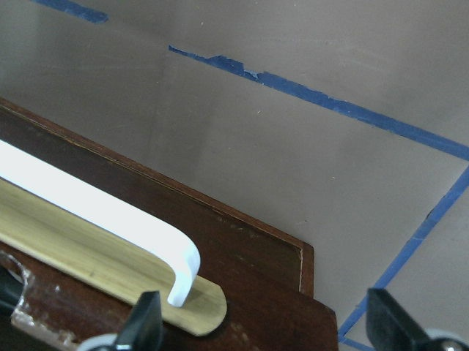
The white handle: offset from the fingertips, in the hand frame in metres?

0.091 m left, 0.055 m up and 0.007 m back in the hand's frame.

